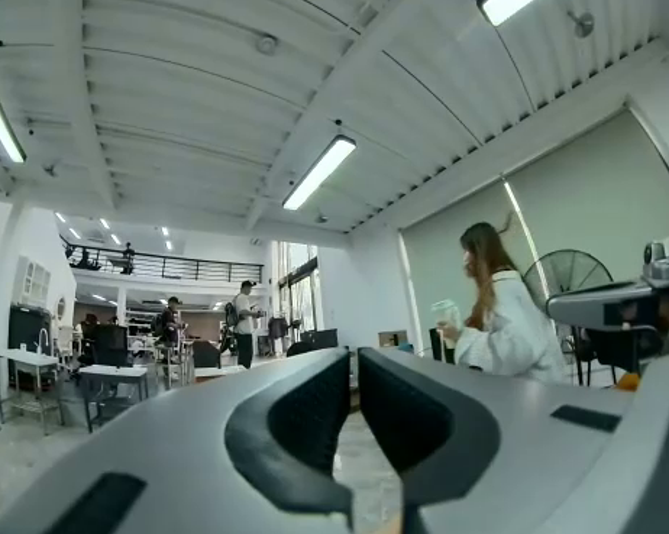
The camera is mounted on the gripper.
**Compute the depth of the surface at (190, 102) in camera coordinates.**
about 129.1 centimeters

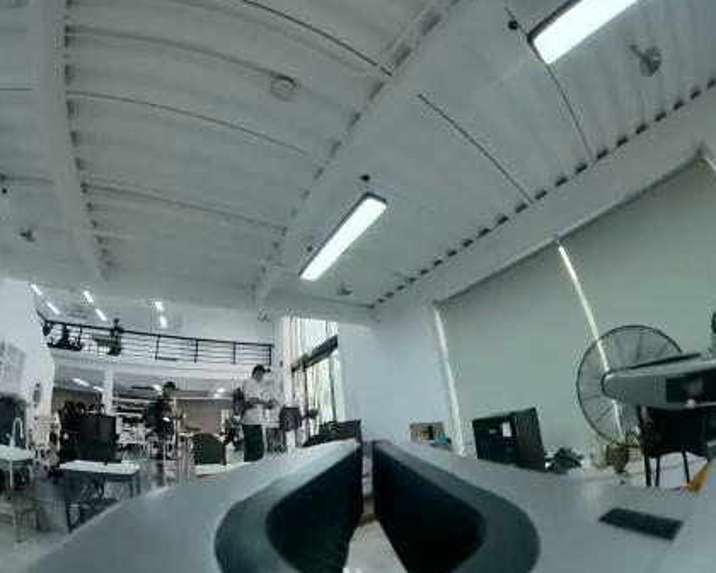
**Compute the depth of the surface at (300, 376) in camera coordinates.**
about 533.7 centimeters

